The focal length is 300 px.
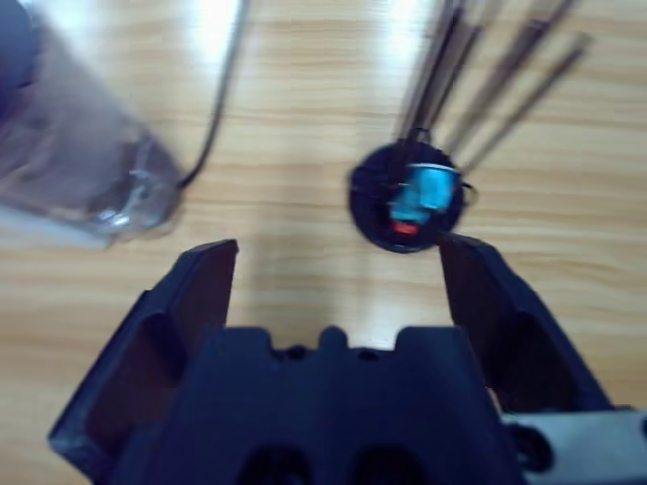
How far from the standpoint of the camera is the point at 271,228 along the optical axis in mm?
290

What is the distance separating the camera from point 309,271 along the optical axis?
0.28m

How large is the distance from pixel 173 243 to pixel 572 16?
49.0 centimetres

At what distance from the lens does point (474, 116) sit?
11.88 inches

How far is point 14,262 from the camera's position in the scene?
0.961ft

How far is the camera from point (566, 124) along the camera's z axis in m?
0.30

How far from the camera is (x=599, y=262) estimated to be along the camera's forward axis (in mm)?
274

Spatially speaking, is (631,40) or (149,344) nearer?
(149,344)

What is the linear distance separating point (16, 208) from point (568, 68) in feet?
1.63

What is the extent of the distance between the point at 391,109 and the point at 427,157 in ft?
0.22

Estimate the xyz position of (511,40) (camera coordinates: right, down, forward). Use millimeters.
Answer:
(191, -230, 314)

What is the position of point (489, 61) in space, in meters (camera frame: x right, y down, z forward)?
(0.165, -0.205, 0.311)

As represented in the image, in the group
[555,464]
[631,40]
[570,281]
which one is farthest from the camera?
[631,40]

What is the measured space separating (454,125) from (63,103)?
0.31 meters

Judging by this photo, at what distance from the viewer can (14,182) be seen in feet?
0.51

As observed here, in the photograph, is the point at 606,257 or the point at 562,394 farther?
the point at 606,257

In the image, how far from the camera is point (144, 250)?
0.29 m

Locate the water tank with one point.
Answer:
(82, 163)
